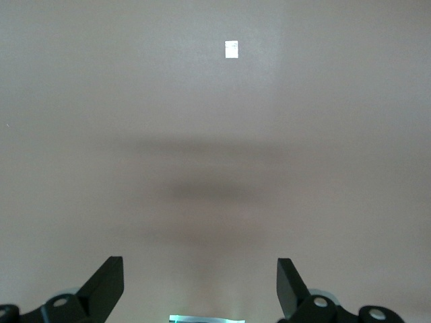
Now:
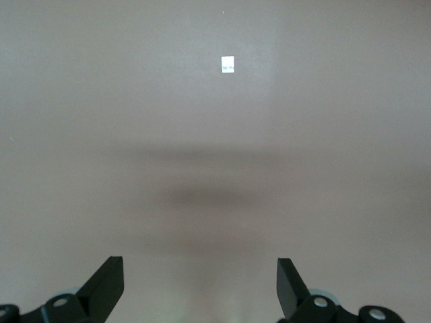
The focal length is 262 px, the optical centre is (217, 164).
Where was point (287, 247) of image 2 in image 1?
[287, 241]
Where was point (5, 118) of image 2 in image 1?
[0, 104]
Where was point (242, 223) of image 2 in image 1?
[244, 214]
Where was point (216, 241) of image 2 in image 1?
[217, 232]
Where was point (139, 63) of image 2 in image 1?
[139, 47]
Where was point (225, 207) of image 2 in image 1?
[227, 198]
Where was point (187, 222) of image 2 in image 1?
[188, 212]
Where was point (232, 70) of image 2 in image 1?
[236, 56]
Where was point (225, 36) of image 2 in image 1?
[229, 19]
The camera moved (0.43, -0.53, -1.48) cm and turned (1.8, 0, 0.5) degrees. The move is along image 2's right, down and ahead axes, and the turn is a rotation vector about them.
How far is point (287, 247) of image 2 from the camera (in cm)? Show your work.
In image 1: (287, 241)
Lens distortion: small
Corrected for the turn = (287, 241) rotated by (-1.8, 0, -0.5) degrees = (288, 249)
Parallax in y = 249 - 247 = 2 px, too small to triangulate
Depth ≈ 61.4 cm
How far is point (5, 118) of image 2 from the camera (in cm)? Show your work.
In image 1: (0, 104)
Lens distortion: small
Corrected for the turn = (0, 104) rotated by (-1.8, 0, -0.5) degrees = (1, 114)
Parallax in x = 1 - 5 = -4 px, too small to triangulate
Depth ≈ 53.8 cm
